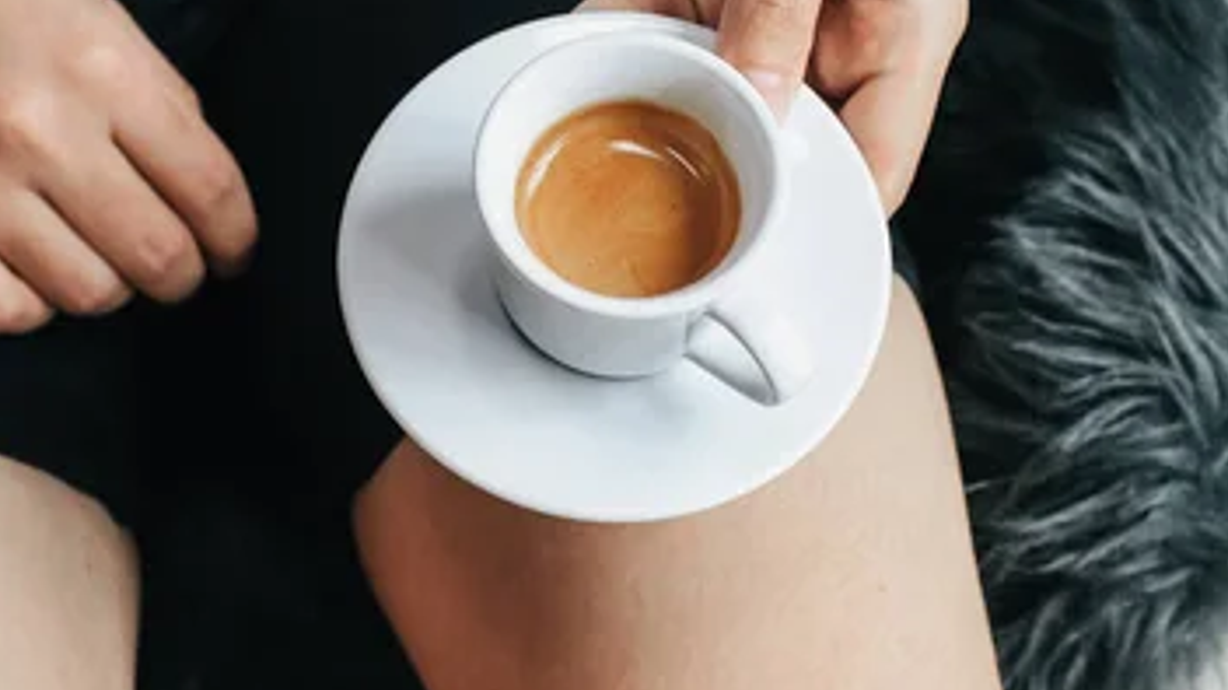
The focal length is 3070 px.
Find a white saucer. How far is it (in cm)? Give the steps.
Pixel: (551, 404)
Edges: (341, 264), (858, 383)
Apparent size = √((858 − 341)² + (383 − 264)²) = 531 px
True size ≈ 11.5 cm
Depth = focal length × true size / apparent size = 3070 × 11.5 / 531 = 66.5 cm
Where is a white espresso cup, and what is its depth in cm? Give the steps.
Pixel: (683, 313)
Edges: (565, 40), (757, 401)
Apparent size = √((757 − 565)² + (401 − 40)²) = 409 px
True size ≈ 8.7 cm
Depth = focal length × true size / apparent size = 3070 × 8.7 / 409 = 65.3 cm
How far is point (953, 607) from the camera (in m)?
0.704
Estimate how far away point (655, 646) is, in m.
0.685
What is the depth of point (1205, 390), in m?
0.830
